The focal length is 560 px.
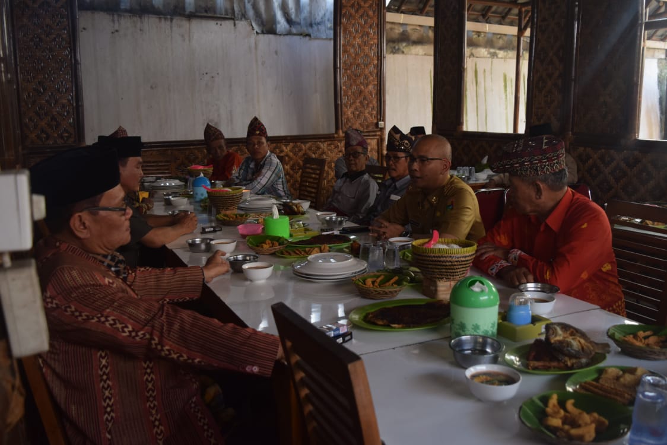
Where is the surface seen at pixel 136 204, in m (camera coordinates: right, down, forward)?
(-1.41, -0.13, 3.98)

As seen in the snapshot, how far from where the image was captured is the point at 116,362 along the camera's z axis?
1.60 m

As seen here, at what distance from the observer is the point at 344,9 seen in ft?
26.0

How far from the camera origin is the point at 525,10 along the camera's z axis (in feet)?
32.6

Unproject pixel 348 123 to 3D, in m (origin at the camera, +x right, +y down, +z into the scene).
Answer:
(0.23, -1.50, 8.41)

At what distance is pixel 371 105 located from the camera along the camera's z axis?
8.51 meters

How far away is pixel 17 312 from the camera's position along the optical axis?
632 mm

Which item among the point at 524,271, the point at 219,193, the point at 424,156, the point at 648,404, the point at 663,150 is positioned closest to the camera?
the point at 648,404

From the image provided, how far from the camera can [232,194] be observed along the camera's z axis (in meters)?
3.60

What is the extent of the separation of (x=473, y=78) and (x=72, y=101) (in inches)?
315

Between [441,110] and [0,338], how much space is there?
27.7 ft

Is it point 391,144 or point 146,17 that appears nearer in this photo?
point 391,144

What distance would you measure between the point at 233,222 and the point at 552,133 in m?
4.46

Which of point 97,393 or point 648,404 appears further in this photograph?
point 97,393

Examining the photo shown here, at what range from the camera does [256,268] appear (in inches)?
87.4

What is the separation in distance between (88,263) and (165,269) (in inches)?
24.0

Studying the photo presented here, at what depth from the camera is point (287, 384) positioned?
5.19 ft

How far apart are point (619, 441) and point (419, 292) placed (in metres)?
1.01

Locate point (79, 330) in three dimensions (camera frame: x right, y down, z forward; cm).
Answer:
(-67, 28, 146)

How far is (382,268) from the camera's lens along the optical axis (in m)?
2.33

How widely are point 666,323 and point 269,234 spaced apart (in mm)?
1800

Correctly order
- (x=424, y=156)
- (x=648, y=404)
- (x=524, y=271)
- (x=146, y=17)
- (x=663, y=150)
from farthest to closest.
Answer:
(x=146, y=17), (x=663, y=150), (x=424, y=156), (x=524, y=271), (x=648, y=404)
